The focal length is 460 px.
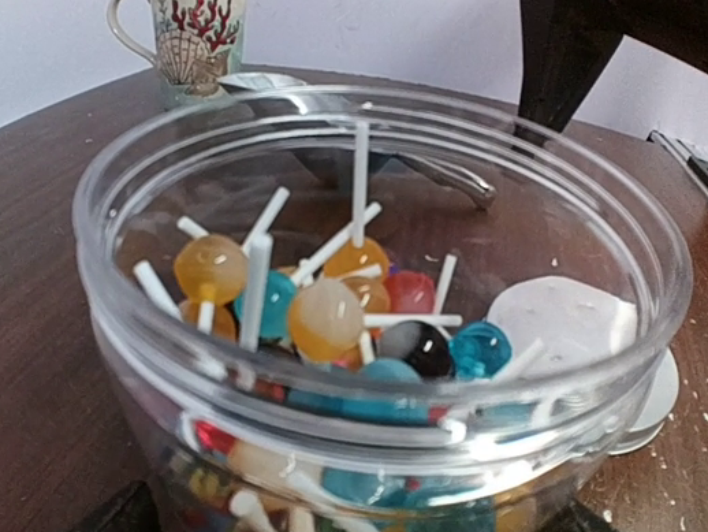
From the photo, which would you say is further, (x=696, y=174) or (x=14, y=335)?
(x=696, y=174)

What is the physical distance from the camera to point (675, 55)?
143 mm

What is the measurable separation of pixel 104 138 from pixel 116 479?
1.026ft

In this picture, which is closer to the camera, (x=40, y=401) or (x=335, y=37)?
(x=40, y=401)

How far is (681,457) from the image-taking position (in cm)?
13.0

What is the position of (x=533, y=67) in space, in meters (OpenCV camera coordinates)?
(0.066, -0.072, 0.149)

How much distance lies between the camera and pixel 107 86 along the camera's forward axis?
48.8 cm

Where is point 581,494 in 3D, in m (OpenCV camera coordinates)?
(0.072, 0.071, 0.121)

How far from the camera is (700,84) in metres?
0.480

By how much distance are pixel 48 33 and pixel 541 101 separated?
540mm

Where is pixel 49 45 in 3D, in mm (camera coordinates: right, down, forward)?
(-356, -263, 418)

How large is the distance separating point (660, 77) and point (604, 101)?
0.093 m

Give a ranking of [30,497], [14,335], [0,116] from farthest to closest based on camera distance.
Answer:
[0,116], [14,335], [30,497]

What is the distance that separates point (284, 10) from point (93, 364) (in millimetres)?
606

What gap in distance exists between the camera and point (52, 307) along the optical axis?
171mm

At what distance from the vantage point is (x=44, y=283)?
0.597 ft

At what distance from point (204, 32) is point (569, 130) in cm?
38.7

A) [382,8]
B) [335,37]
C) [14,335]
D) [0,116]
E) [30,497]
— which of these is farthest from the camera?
[335,37]

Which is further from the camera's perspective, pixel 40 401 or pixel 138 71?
pixel 138 71

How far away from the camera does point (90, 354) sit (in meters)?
0.152

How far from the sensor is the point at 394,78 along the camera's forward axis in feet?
2.010

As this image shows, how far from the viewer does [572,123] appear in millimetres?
485

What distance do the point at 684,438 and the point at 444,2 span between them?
0.575 m
